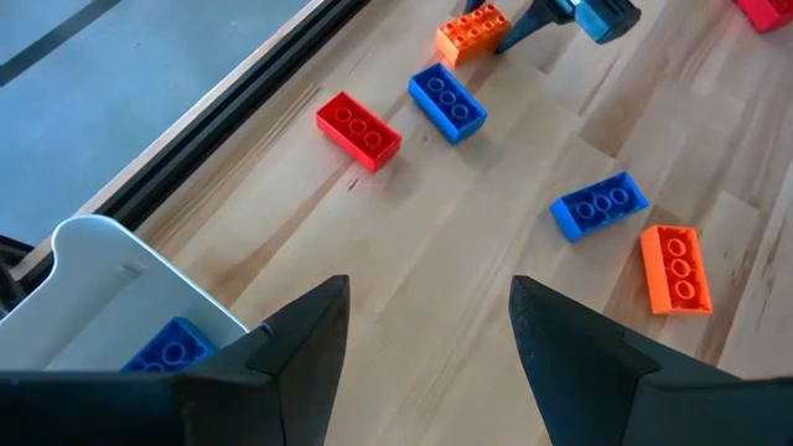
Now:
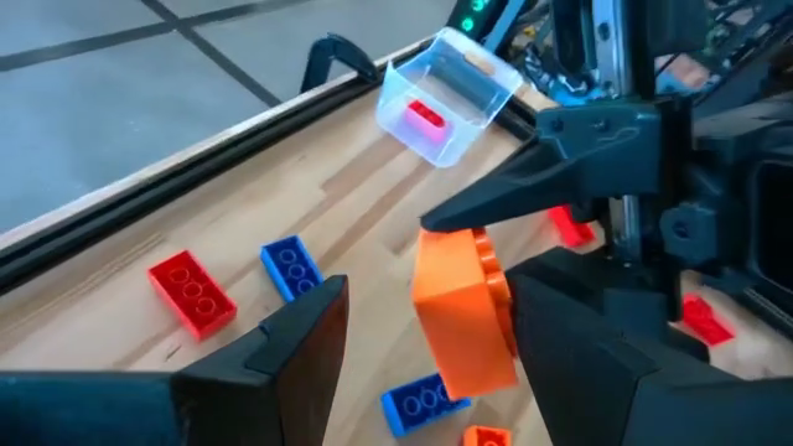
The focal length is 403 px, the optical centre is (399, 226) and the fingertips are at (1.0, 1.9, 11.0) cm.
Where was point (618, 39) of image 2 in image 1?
out of view
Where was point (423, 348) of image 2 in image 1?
[586, 161]
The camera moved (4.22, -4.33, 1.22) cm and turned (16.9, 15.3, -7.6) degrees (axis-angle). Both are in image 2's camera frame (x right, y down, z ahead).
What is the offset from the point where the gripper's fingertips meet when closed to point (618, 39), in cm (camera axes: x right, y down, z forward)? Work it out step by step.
Match in image 1: out of view, so can't triangulate
Depth by eye ≈ 16.3 cm
Right of the camera ≈ 9.0 cm
Down from the camera ≈ -7.7 cm
Offset = (right, down, depth) - fingertips = (9.0, -7.7, 16.3) - (1.0, 1.9, 11.0) = (8.0, -9.6, 5.3) cm
Between the fingers? no
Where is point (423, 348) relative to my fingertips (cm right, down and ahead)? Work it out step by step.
Match in image 1: (586, 161)
Lens distortion: small
Corrected for the turn = (586, 161) rotated by (-16.9, -15.3, 7.6) degrees = (466, 298)
Disparity in y = 298 - 348 = -50 px
Pixels from centre = 298 - 226 = 72 px
Depth = (focal length · move down - pixels from centre · move ahead) / disparity = (403 · (-4.33) - 72 · 1.22) / (-50) = (-1744.99 - 87.84) / (-50) = -1832.83 / (-50) = 36.7 cm
Right of the camera = (x - centre x) · depth / focal length = (423 - 399) · 36.7 / 403 = 2.2 cm
Down from the camera = (y - centre y) · depth / focal length = (348 - 226) · 36.7 / 403 = 11.1 cm
Offset = (right, down, depth) - fingertips = (2.2, 11.1, 36.7) - (1.0, 1.9, 11.0) = (1.2, 9.2, 25.7) cm
Between the fingers? no
